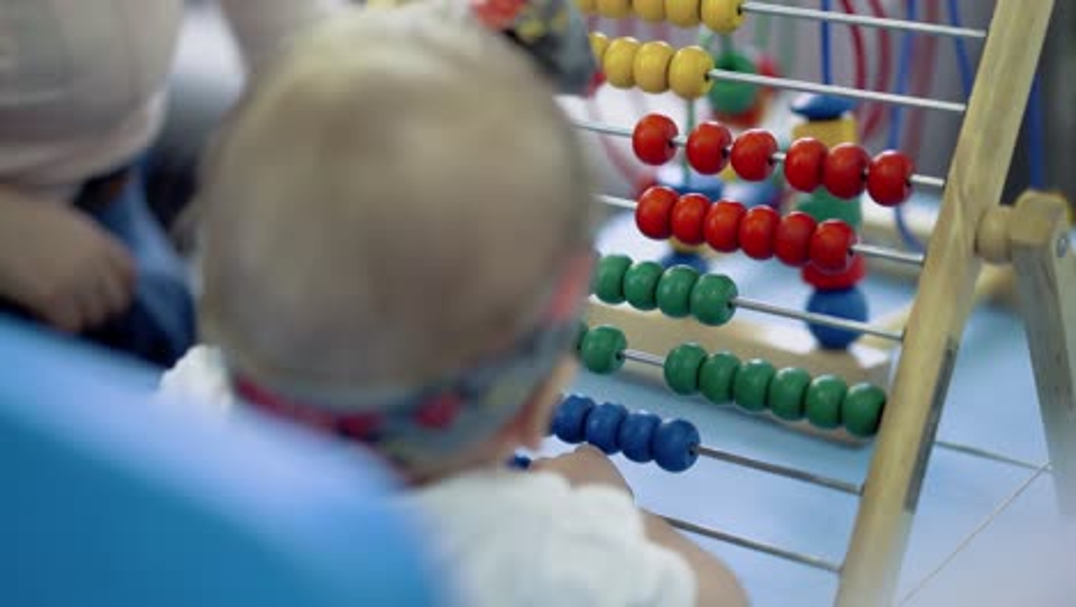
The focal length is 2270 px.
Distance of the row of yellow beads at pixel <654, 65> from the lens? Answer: 1458 millimetres
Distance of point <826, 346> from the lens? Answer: 1742 millimetres
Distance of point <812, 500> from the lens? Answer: 1596 millimetres
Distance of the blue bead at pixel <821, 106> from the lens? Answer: 1733 millimetres
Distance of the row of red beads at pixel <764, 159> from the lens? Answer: 1404 millimetres
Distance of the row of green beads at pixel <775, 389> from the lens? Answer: 1390 millimetres
